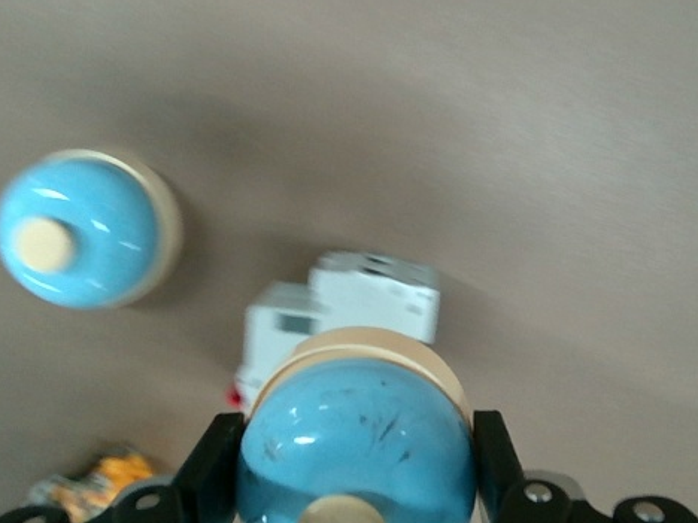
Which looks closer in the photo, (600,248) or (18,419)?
(600,248)

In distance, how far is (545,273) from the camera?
0.764 ft

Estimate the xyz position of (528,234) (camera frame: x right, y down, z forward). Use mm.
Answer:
(73, -11, 230)

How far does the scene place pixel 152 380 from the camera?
0.868 feet

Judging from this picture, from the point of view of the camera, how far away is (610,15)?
207mm

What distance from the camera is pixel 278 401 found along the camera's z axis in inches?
5.43

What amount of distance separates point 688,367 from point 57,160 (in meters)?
0.27

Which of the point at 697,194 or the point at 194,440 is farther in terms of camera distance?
the point at 194,440

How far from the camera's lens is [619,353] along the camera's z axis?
0.777ft

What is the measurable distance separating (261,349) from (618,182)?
15.3 cm

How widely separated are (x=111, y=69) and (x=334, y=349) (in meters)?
0.16

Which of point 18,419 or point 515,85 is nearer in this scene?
point 515,85

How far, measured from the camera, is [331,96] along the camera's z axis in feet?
0.74

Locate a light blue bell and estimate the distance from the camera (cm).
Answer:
[355,464], 12.7 cm

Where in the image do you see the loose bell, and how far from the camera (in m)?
(81, 231), 0.212 m

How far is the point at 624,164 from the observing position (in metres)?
0.22

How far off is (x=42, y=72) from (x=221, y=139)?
0.08 m

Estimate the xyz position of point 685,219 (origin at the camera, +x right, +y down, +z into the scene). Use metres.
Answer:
(0.136, -0.017, 0.221)

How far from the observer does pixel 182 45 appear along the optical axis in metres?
0.23
